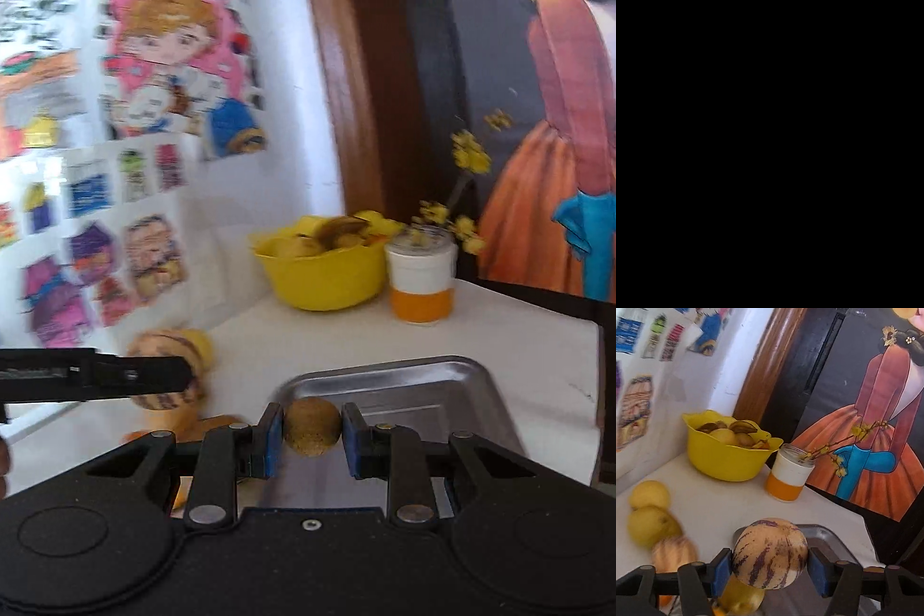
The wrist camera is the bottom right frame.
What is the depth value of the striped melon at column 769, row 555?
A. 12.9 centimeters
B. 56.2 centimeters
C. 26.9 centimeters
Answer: A
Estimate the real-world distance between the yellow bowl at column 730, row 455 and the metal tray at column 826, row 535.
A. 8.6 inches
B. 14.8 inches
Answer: A
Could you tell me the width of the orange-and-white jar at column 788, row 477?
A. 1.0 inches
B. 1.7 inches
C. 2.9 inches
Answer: C
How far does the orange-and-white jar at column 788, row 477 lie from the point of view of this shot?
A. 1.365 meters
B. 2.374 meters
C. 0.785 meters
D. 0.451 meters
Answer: D
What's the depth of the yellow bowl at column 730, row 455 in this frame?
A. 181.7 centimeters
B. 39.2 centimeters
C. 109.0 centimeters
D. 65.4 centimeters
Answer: B
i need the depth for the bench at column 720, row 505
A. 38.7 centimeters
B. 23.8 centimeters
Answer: A
